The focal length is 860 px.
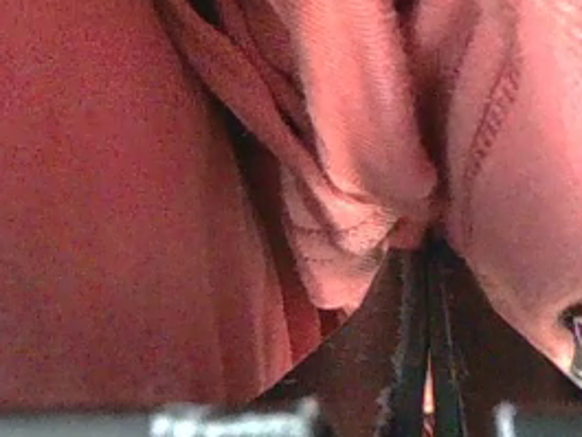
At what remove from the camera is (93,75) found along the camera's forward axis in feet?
0.34

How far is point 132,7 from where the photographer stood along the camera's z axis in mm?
109

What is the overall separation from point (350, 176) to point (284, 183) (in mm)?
18

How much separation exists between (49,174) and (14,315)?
1.5cm

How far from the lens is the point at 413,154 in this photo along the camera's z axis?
122mm

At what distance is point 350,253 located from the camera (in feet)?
0.48

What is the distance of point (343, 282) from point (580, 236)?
2.35 inches

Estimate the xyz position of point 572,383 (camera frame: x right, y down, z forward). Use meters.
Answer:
(0.028, 0.016, 0.084)

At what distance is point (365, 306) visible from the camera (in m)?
0.11

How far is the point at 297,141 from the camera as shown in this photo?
13.3 centimetres

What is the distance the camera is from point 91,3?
0.334 feet

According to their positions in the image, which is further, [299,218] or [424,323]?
[299,218]

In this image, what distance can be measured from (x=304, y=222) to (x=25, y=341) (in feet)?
0.19

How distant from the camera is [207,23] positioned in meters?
0.12

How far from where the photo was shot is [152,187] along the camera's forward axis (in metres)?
0.11

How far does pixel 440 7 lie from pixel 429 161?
29 millimetres

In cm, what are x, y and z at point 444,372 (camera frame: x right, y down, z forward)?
(1.6, 1.6, 9.0)

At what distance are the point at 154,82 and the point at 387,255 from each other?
0.05m

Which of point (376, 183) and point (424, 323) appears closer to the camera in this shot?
point (424, 323)

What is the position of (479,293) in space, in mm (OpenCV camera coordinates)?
(25, 10, 114)
